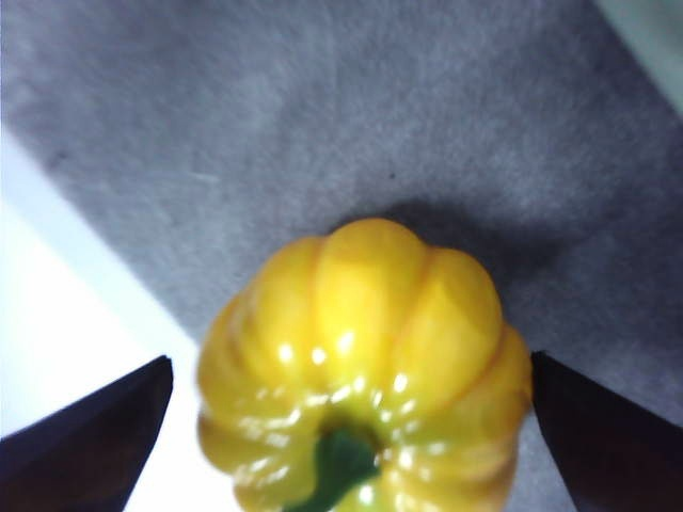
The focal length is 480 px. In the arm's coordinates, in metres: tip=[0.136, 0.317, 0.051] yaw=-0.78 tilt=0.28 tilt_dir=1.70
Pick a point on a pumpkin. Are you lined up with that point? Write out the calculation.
Pumpkin: pixel (358, 353)
Going straight down, the gripper lands at: (353, 370)
Gap right in the image ~ 0.006 m
Gap up in the image ~ 0.016 m
Image right, in the arm's axes = (cos(yaw), sin(yaw)) = (cos(-0.78), sin(-0.78)) = (0.711, -0.703)
Image up, in the arm's axes = (-sin(yaw), cos(yaw)) = (0.703, 0.711)
Move = gap right * image right + gap up * image up = 0.006 * (0.711, -0.703) + 0.016 * (0.703, 0.711) = (0.016, 0.007) m
Target = tip + move = (0.136, 0.317) + (0.016, 0.007) = (0.152, 0.324) m
Length of the move = sqrt(0.016**2 + 0.007**2) = 0.017 m
Lined up (within 0.02 m)? 0.017 < 0.02, so yes
